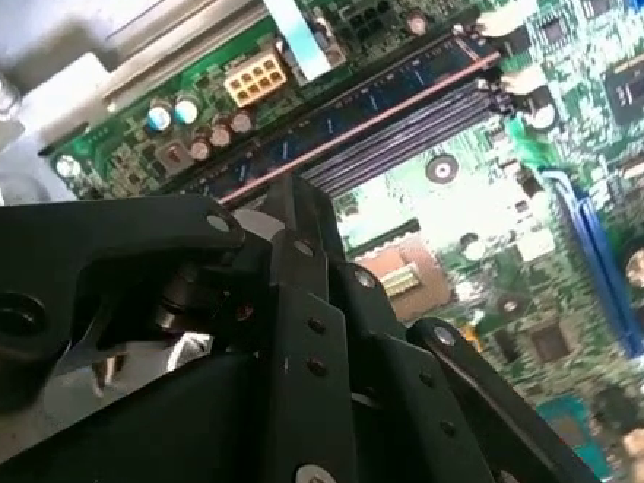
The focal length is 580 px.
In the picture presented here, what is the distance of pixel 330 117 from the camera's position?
0.602 ft

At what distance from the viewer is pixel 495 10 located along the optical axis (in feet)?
0.577

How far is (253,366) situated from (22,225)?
0.130 ft

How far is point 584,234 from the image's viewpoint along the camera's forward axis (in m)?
0.225

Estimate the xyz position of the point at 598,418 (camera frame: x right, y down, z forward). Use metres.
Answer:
(0.129, 0.083, 0.282)

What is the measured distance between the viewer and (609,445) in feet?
0.894

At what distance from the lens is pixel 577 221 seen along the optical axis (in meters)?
0.221

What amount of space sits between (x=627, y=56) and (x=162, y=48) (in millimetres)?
159

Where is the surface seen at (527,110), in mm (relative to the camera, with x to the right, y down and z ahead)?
(66, -42, 188)

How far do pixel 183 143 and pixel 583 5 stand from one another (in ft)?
0.458

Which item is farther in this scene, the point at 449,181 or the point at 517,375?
the point at 517,375

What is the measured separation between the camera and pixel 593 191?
0.228 m

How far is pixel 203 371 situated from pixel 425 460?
3.2 cm

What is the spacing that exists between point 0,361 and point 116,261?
0.030 m

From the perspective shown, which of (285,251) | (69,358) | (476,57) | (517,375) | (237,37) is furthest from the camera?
(517,375)

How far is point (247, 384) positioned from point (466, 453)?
0.103 feet

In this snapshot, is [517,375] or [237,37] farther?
[517,375]

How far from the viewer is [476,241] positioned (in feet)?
0.775

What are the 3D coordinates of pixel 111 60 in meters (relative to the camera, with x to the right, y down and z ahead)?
(-0.076, -0.065, 0.201)

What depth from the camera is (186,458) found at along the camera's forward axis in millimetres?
67

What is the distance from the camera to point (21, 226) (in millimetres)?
80

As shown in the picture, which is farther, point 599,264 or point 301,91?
point 599,264

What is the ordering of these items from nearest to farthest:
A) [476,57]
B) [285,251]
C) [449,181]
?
[285,251] < [476,57] < [449,181]
